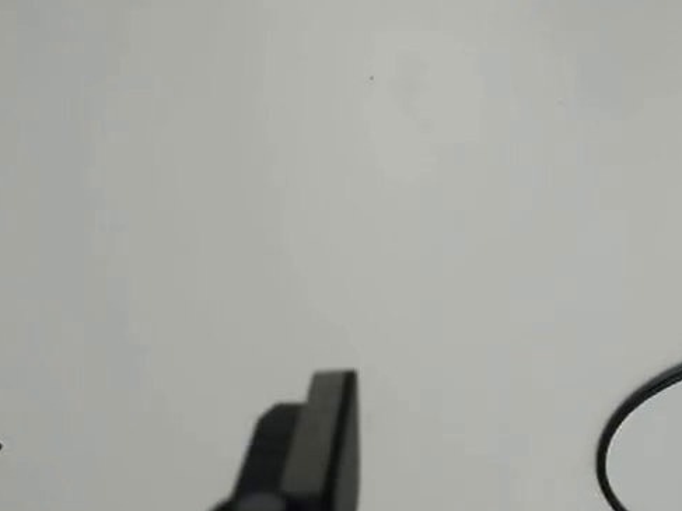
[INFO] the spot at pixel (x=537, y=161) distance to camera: 23.5 inches
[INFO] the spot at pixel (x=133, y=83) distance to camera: 23.8 inches
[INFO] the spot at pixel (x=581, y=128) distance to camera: 23.0 inches
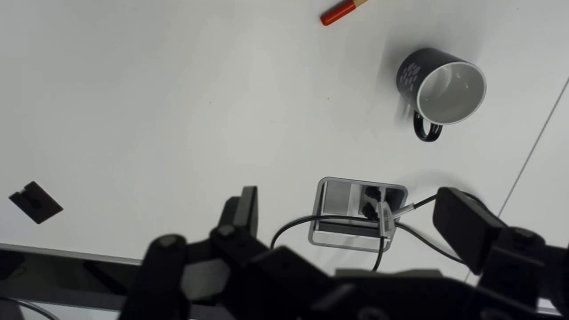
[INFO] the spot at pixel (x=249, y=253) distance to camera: 4.1 inches
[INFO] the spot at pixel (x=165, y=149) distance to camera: 22.7 inches
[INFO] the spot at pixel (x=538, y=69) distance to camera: 19.0 inches
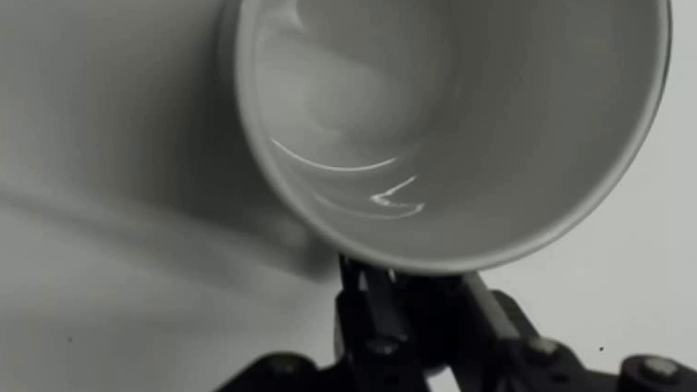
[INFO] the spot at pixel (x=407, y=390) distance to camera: 4.5 inches
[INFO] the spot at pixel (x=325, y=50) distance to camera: 8.6 inches
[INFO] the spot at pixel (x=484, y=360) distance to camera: 5.4 inches
